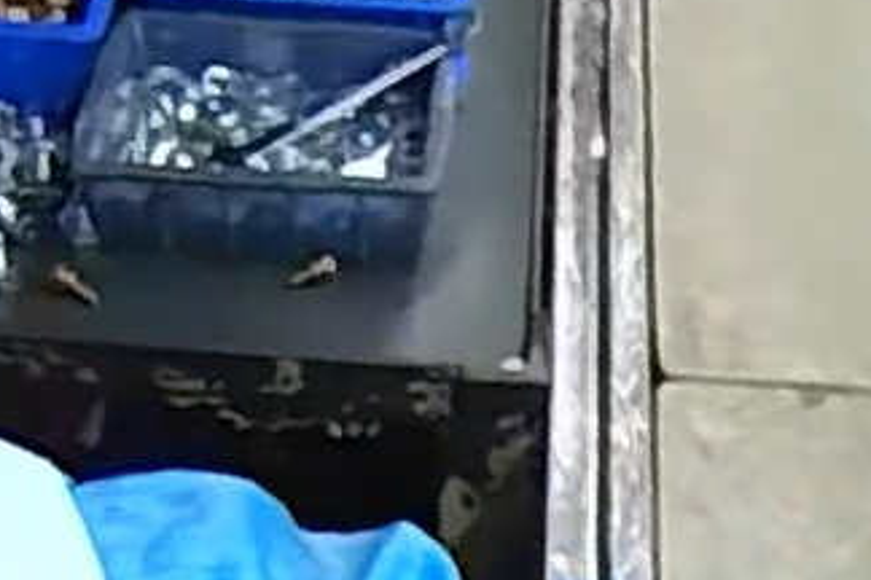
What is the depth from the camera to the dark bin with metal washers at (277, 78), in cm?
68.1
